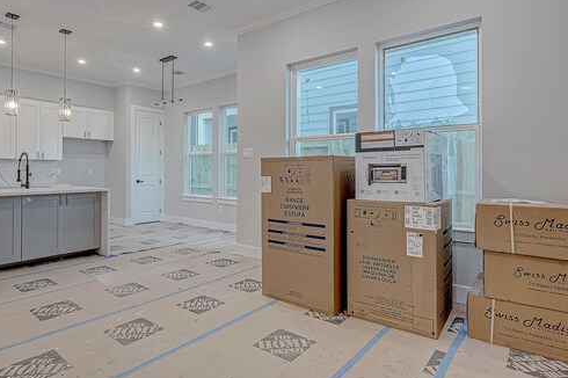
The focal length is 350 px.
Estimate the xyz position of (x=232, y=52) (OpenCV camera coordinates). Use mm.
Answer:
(-865, -2255, 5538)

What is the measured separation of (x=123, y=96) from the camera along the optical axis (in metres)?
7.07

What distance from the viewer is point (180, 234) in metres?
6.12

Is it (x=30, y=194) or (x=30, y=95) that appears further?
(x=30, y=95)

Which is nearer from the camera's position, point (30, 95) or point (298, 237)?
point (298, 237)

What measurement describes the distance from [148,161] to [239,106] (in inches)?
147

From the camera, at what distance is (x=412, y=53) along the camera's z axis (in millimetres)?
3536

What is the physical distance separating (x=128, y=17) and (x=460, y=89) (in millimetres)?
3908

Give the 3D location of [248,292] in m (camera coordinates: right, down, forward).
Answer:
(-0.35, 0.97, 3.30)

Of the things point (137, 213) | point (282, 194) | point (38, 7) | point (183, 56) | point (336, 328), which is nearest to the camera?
point (336, 328)

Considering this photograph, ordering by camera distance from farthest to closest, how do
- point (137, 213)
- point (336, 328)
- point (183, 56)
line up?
point (137, 213) → point (183, 56) → point (336, 328)

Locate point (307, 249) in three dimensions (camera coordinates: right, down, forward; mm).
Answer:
(185, 502, 2960)

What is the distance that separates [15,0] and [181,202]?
4.65m

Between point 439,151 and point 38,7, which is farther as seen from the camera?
point 38,7

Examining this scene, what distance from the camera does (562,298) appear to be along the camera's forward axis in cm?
232

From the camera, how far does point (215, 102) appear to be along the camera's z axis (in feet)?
22.1

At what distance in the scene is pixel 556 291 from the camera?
7.64ft

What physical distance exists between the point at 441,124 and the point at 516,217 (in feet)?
4.07

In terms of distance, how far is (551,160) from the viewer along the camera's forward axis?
2832 mm

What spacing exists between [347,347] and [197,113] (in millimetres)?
6015

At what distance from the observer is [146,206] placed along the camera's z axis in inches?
293

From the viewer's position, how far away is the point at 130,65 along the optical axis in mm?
6007

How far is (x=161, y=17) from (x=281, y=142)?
2.21m
